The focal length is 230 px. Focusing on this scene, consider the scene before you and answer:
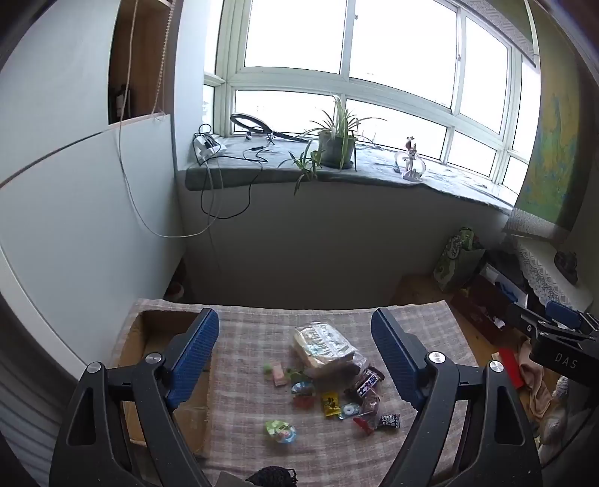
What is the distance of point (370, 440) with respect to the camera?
0.265 meters

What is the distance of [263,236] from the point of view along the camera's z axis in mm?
816

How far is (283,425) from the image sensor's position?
0.915 feet

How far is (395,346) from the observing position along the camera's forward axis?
0.286 feet

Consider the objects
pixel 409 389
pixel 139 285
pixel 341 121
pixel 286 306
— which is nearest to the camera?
pixel 409 389

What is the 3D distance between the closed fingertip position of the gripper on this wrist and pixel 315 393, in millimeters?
289

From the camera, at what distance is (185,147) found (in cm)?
70.7

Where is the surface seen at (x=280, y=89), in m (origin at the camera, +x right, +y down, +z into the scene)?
(-0.088, -0.955, 1.141)

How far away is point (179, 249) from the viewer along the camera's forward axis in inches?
30.55

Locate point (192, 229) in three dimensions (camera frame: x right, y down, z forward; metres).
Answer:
(-0.374, -0.071, 0.787)

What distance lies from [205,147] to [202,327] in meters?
0.831

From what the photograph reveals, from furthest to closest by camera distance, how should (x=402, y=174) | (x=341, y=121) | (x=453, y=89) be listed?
(x=453, y=89), (x=402, y=174), (x=341, y=121)

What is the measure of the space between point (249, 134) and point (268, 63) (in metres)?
0.505

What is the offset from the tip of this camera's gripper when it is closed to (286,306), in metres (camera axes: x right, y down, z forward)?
(-0.039, 0.226, 0.891)

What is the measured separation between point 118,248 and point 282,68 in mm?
1281

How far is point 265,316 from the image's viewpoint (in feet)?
1.560

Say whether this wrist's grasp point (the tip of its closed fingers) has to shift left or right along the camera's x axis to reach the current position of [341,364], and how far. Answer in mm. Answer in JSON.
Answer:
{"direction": "right", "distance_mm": 79}

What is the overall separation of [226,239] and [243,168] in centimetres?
26.8

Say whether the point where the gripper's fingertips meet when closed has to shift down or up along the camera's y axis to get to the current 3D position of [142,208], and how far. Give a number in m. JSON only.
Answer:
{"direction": "up", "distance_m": 0.140}

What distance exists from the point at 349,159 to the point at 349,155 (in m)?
0.015

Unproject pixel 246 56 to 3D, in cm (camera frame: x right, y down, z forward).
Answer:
(-29.3, -115.6, 99.9)

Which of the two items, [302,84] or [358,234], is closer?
[358,234]

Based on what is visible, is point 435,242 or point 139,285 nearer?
point 139,285

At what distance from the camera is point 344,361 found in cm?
34.7

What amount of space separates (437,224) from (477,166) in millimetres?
1319

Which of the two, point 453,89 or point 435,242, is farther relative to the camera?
point 453,89

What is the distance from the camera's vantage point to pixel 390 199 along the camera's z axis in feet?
2.508
